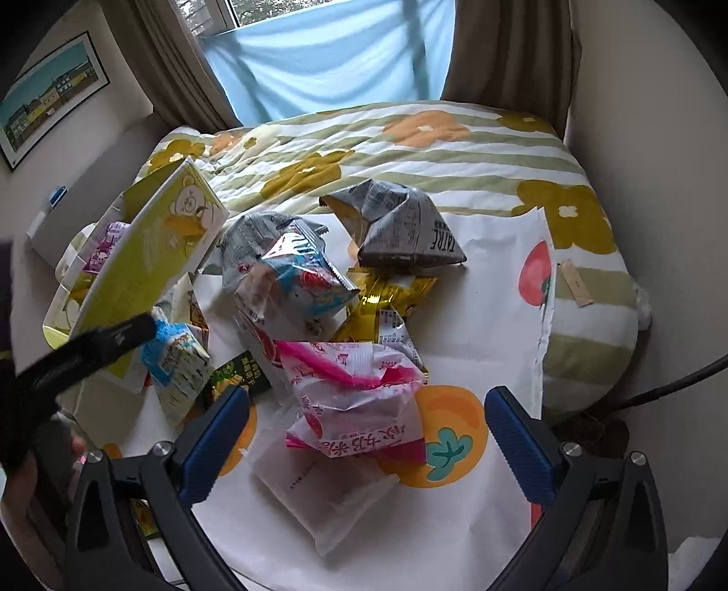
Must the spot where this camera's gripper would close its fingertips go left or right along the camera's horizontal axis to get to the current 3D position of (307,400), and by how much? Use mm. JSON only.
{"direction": "left", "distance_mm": 28}

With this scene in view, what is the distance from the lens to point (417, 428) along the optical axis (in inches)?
6.26

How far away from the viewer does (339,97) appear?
42.71 inches

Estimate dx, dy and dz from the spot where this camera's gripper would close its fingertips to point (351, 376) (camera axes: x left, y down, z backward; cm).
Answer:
(0.7, -0.1, -1.7)

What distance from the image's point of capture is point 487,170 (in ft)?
1.89

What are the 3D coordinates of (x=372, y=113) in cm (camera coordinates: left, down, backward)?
(-3.5, -70.7, -82.6)

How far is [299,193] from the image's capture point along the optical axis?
2.189 ft

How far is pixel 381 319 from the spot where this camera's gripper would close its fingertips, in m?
0.06

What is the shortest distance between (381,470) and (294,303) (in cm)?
13.3

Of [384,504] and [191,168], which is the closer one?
[384,504]

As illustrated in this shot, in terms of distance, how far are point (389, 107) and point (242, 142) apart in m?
0.60

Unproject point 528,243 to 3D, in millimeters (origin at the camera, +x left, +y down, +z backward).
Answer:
(-160, -64, -230)

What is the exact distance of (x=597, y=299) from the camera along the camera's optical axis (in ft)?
1.15

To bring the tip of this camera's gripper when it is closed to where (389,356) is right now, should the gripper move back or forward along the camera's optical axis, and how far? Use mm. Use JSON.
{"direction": "forward", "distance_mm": 32}

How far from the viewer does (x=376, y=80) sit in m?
0.98

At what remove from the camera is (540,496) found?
2.20 inches

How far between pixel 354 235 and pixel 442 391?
0.510 ft

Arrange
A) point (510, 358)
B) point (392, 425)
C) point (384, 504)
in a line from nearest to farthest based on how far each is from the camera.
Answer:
point (392, 425) → point (384, 504) → point (510, 358)

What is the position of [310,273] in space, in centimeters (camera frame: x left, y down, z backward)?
(3.5, -2.4, -18.4)

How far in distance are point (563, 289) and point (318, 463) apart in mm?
451

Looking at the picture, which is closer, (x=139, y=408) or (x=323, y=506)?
(x=323, y=506)

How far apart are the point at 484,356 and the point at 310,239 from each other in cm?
16.8

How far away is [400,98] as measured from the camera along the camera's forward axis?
3.430ft

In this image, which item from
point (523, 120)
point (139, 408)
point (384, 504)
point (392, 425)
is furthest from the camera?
point (523, 120)

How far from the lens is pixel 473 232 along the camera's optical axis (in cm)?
26.5

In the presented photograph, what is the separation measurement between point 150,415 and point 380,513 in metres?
0.27

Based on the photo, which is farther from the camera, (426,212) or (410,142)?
(410,142)
